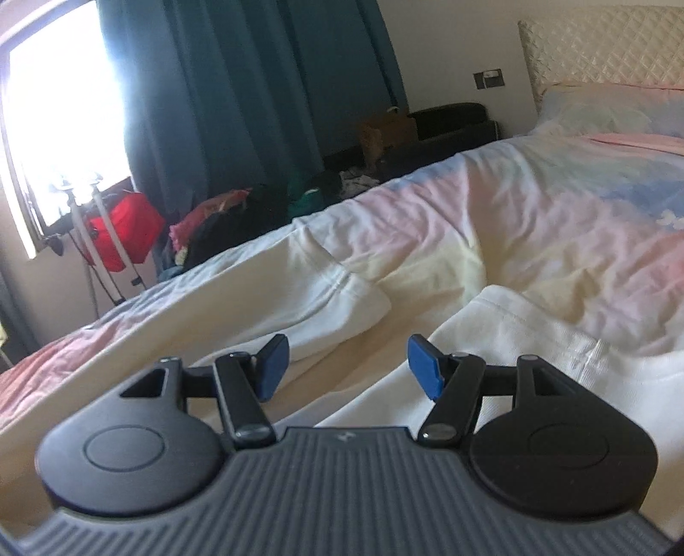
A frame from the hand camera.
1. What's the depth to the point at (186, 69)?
1.172 m
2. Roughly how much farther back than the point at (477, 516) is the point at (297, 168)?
1.545 m
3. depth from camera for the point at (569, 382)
0.068 m
